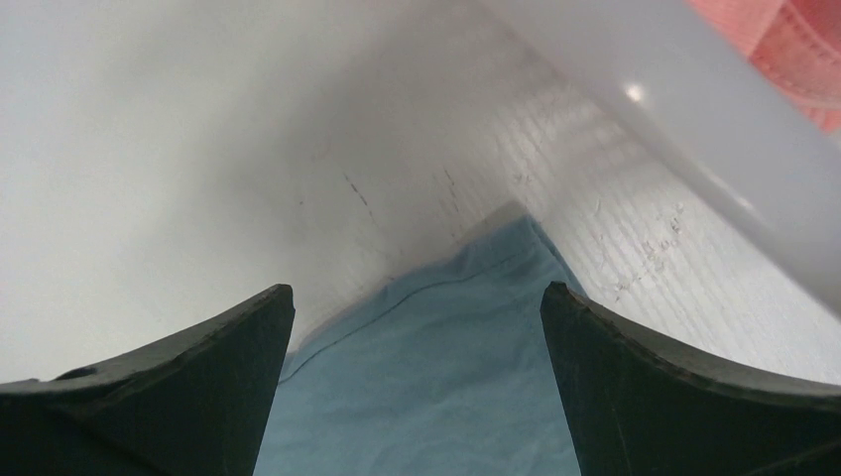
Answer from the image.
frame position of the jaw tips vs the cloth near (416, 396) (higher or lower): higher
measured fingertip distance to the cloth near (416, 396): 73 millimeters
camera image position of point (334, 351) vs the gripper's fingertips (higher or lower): lower
